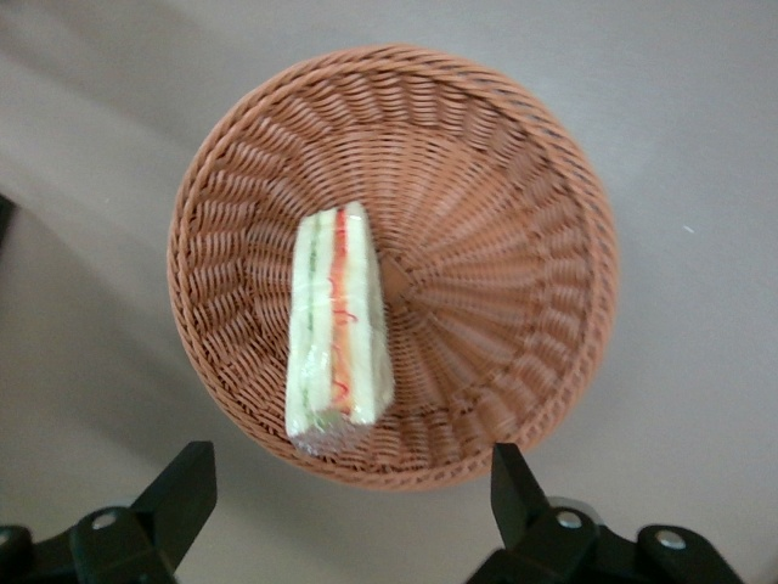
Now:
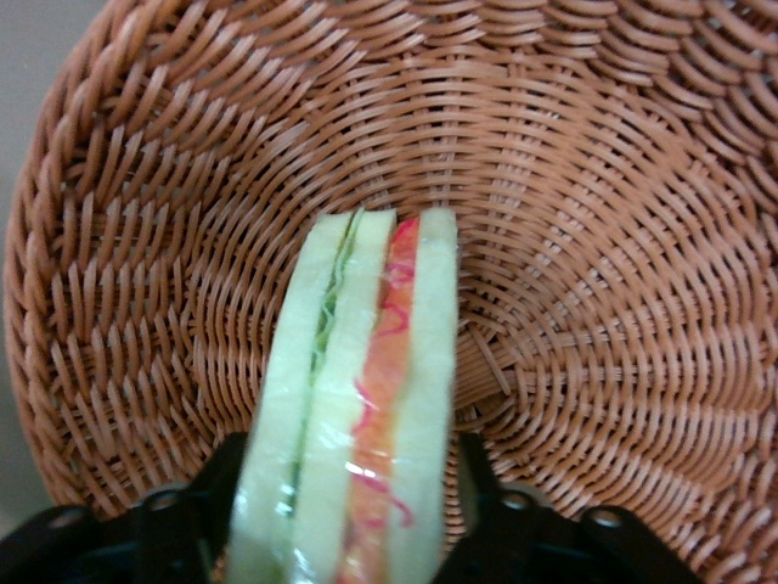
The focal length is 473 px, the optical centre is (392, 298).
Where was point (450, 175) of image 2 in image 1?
[357, 186]
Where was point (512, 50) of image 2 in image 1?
[372, 123]
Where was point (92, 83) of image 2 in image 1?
[196, 184]
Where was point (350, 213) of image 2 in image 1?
[316, 213]
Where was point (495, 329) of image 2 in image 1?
[396, 252]
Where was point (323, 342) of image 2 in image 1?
[313, 268]
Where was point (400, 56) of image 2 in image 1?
[322, 137]
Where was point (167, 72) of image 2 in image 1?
[223, 172]
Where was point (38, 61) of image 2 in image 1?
[151, 179]
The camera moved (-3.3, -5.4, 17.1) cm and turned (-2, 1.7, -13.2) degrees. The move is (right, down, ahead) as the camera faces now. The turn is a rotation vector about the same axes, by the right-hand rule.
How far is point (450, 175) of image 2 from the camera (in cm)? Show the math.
Match in image 1: (357, 186)
Lens distortion: small
Without the rotation = (357, 186) rotated by (2, -1.7, 13.2) degrees = (371, 162)
Shift in x = 371 − 450 = -79 px
Pixels from centre = 371 − 392 = -21 px
Depth = (focal length × move right − pixels from centre × move ahead) / shift = (473 × (-3.3) − (-21) × 17.1) / (-79) = (-1560.9 − (-359.1)) / (-79) = -1201.8 / (-79) = 15.2 cm
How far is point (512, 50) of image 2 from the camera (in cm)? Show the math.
Match in image 1: (372, 123)
Lens distortion: small
Without the rotation = (372, 123) rotated by (2, -1.7, 13.2) degrees = (401, 102)
Shift in x = 401 − 512 = -111 px
Pixels from centre = 401 − 392 = 9 px
Depth = (focal length × move right − pixels from centre × move ahead) / shift = (473 × (-3.3) − 9 × 17.1) / (-111) = (-1560.9 − 153.9) / (-111) = -1714.8 / (-111) = 15.4 cm
